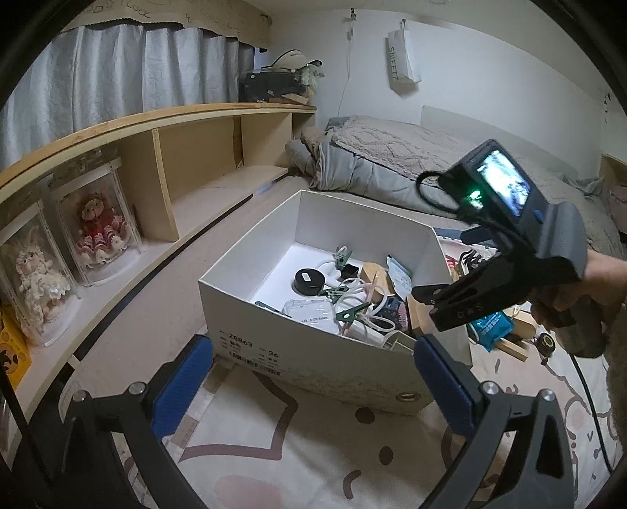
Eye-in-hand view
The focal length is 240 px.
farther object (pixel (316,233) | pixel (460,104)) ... Pixel (460,104)
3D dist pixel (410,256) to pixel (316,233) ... 0.193 m
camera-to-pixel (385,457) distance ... 0.184 m
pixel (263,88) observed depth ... 0.902 m
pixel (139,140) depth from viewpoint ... 0.328 m
